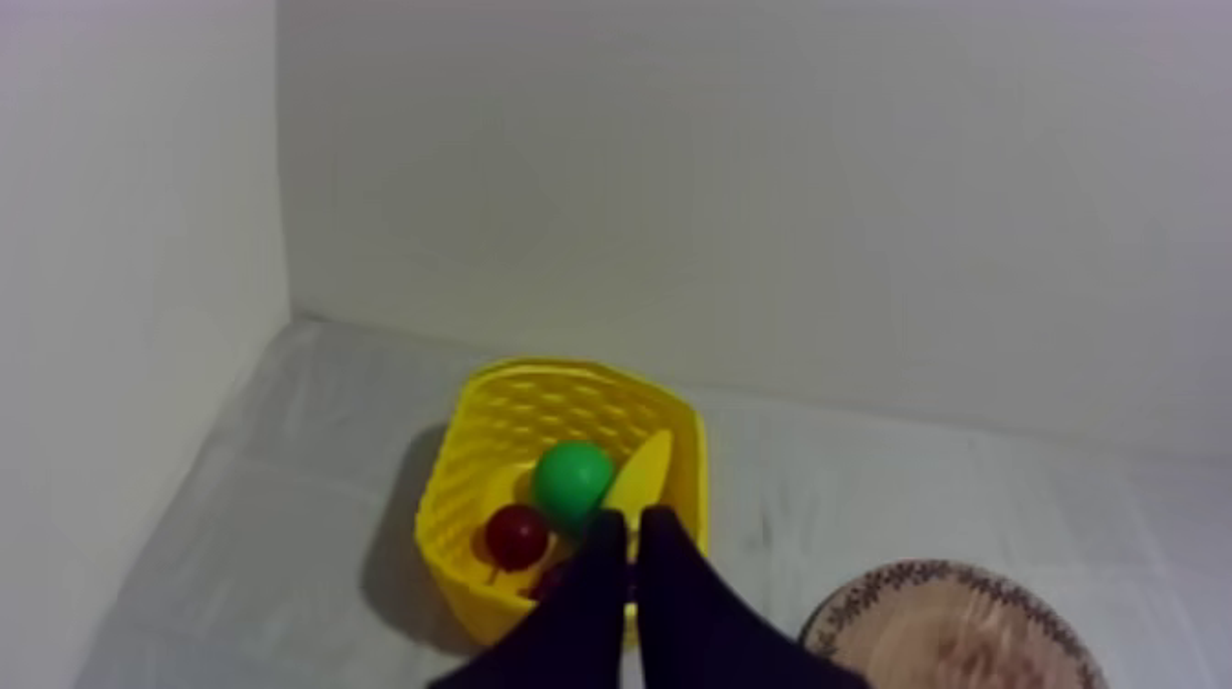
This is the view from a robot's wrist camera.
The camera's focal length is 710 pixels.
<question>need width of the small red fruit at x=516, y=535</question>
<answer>0.051 m</answer>
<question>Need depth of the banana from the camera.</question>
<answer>0.545 m</answer>
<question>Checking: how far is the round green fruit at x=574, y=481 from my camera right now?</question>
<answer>0.558 m</answer>
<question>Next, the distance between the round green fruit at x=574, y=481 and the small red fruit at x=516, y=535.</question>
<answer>0.067 m</answer>
